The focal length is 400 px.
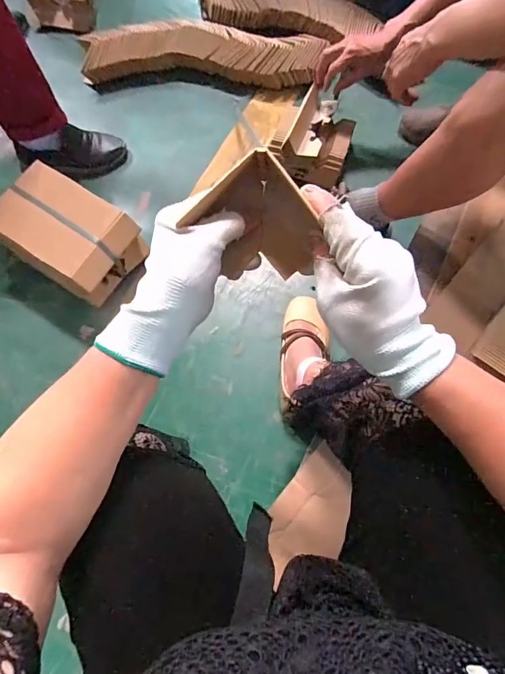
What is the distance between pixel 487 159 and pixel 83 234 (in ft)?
2.15

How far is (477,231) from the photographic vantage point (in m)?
0.74

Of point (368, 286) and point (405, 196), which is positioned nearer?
point (368, 286)

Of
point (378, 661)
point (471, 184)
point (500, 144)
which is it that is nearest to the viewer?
point (378, 661)

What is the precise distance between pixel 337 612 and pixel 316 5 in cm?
133.5

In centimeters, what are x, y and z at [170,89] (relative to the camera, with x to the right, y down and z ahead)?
(-21.3, -64.3, 104.7)

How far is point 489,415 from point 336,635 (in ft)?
0.58

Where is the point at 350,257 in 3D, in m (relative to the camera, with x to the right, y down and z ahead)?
(0.064, -0.051, 0.262)

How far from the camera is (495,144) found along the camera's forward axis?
476 mm

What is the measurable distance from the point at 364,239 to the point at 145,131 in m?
0.93

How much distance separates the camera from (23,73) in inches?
31.17

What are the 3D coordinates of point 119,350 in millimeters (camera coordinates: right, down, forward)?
(-94, 9, 284)

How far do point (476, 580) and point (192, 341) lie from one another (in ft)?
1.87

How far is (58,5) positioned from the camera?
1.12 meters

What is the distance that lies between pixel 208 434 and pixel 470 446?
0.51 meters

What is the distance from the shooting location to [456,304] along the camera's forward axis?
669mm

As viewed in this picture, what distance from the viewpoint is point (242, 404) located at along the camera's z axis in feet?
2.48

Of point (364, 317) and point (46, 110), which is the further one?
point (46, 110)

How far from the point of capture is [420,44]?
558mm

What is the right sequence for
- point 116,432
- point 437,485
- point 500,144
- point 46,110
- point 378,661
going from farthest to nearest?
point 46,110 > point 500,144 > point 437,485 > point 116,432 > point 378,661

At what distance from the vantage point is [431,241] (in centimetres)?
74.6

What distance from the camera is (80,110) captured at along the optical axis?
3.351 feet

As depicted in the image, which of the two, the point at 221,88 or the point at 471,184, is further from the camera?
the point at 221,88
